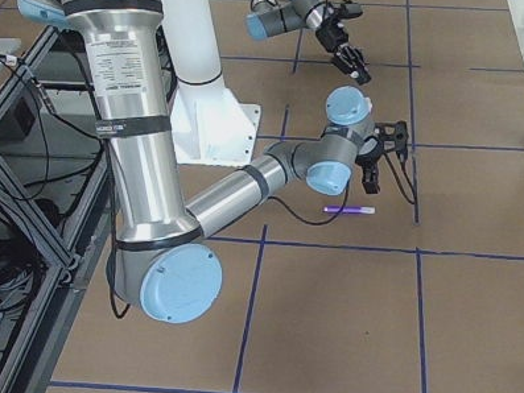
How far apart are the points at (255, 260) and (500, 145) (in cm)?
81.9
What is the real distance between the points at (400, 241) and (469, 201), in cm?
24.5
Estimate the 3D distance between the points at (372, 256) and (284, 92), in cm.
71.4
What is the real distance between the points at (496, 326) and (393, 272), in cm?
26.9
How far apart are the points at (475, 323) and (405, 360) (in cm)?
19.2
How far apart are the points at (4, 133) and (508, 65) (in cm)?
242.9
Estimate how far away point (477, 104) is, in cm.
157.7
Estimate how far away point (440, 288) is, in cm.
117.9
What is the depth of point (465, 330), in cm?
110.9
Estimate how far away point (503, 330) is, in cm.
111.5
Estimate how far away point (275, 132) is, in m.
1.498
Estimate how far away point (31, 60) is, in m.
1.818
